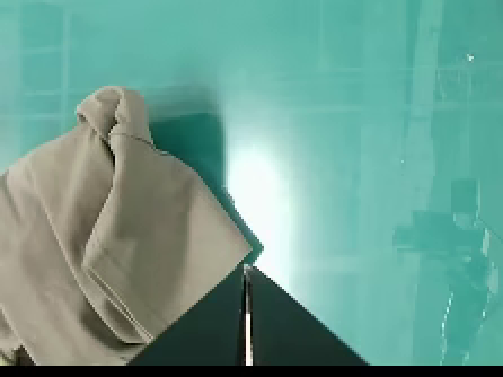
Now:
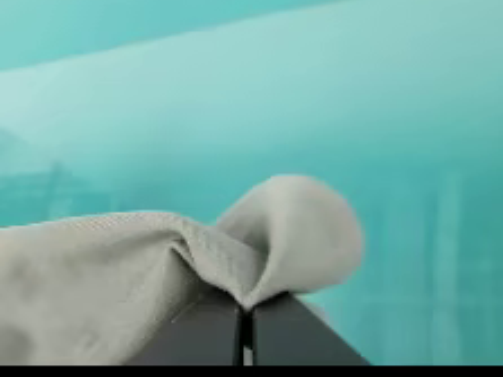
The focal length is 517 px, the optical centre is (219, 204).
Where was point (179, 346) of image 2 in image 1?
on the gripper
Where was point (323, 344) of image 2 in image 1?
on the gripper
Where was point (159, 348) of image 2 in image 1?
on the gripper
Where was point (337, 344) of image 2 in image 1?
on the gripper
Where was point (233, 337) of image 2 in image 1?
on the gripper
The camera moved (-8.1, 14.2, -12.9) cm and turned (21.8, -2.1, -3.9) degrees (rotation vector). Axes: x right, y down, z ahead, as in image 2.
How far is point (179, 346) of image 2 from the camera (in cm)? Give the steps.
Match in image 1: it moves with the camera, so can't triangulate
Depth ≈ 11.1 cm
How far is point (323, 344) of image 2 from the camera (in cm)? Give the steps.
Match in image 1: it moves with the camera, so can't triangulate
Depth ≈ 11.4 cm
